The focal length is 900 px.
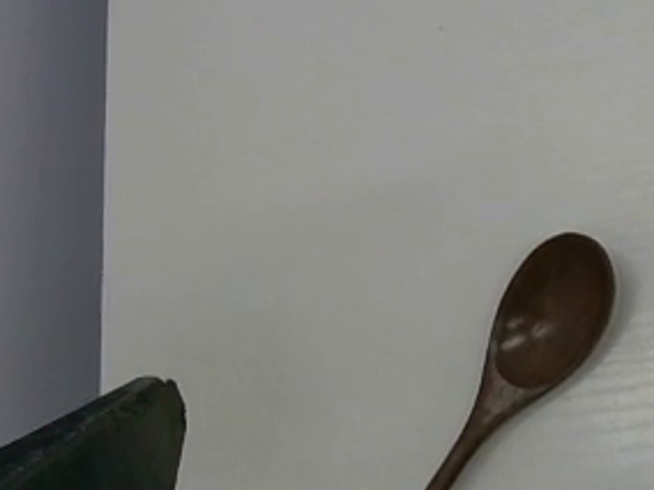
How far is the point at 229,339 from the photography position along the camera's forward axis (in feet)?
1.10

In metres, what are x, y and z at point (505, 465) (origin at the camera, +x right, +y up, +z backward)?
(0.054, -0.067, -0.266)

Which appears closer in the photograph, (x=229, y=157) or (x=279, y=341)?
(x=279, y=341)

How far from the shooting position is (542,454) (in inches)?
10.27

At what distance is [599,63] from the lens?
0.918 feet

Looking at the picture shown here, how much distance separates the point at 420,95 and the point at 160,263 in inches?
4.83

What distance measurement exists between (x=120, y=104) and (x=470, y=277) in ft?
0.60

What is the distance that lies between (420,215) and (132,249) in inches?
5.04

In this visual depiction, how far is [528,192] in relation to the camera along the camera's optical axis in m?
0.28

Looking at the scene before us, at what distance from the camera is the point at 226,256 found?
34.4 centimetres

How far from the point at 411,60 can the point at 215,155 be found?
0.09 meters

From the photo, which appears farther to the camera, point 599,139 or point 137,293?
point 137,293

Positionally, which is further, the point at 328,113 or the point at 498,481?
the point at 328,113

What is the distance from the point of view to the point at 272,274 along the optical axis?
33.1cm

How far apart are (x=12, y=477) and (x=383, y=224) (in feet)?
0.71

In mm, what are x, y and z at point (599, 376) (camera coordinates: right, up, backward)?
(80, -39, -257)

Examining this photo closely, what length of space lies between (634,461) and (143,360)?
0.19m

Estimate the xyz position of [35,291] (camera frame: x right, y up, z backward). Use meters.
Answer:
(-0.117, -0.019, -0.385)

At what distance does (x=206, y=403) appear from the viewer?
33.4cm

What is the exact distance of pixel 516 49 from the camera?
29.7 cm

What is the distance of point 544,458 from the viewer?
0.26 m

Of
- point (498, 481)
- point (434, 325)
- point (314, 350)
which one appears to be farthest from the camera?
point (314, 350)

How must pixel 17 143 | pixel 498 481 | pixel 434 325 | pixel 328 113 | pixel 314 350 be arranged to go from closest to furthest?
pixel 498 481, pixel 434 325, pixel 314 350, pixel 328 113, pixel 17 143
